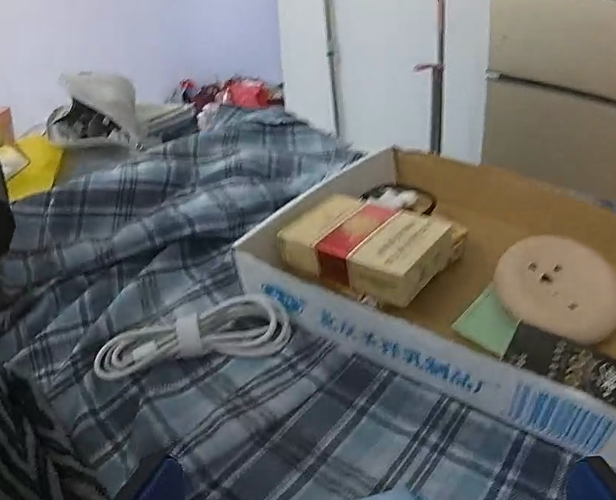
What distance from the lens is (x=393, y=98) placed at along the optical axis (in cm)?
165.6

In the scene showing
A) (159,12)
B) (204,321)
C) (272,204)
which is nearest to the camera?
(204,321)

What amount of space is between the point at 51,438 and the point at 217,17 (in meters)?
3.412

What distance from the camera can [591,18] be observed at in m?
0.744

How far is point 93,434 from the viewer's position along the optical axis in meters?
0.212

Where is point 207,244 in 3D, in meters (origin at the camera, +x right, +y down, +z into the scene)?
(-0.077, -0.006, 0.347)

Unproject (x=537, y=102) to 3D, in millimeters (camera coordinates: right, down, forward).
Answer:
(503, -358, 913)

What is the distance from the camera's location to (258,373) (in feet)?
0.779

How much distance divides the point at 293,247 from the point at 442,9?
1123mm

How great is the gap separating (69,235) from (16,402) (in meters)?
0.183

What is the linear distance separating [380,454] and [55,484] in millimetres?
151

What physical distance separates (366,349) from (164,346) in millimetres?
113

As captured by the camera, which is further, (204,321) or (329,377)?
(204,321)

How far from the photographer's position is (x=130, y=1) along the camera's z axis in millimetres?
2458

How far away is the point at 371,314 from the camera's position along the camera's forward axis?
21.3cm

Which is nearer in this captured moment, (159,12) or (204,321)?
(204,321)

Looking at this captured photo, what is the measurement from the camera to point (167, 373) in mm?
243

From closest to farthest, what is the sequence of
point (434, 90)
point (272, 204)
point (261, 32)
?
point (272, 204) < point (434, 90) < point (261, 32)

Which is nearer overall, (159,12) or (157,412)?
(157,412)

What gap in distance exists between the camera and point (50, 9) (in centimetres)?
205.6

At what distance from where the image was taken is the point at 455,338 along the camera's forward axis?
24.2 centimetres

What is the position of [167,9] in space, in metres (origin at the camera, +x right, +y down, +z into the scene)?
(-0.989, -1.654, 2.690)

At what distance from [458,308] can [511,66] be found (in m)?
0.876
